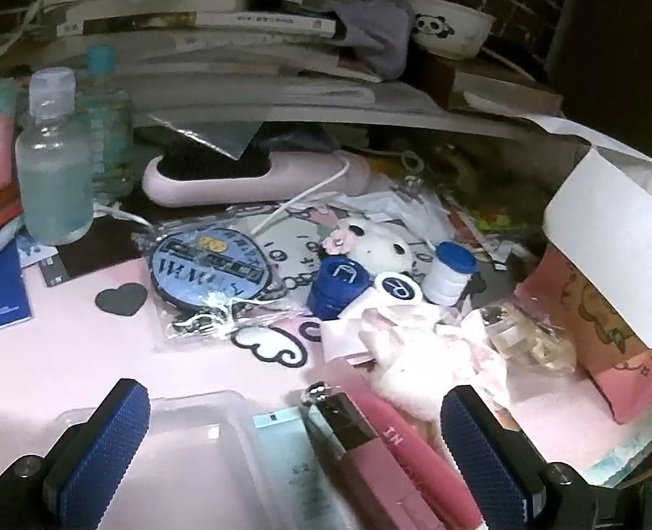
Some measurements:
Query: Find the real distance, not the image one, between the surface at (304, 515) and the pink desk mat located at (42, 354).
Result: Roughly 140 mm
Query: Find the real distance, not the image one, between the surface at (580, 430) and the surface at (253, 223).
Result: Roughly 269 mm
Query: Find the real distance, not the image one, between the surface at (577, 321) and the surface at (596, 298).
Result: Roughly 23 mm
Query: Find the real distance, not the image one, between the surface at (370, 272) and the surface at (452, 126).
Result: Roughly 204 mm
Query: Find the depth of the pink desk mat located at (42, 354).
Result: Roughly 154 mm
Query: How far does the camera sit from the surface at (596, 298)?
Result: Roughly 248 mm
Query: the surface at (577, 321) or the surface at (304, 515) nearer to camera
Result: The surface at (304, 515)
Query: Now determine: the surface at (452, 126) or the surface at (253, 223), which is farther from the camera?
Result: The surface at (452, 126)
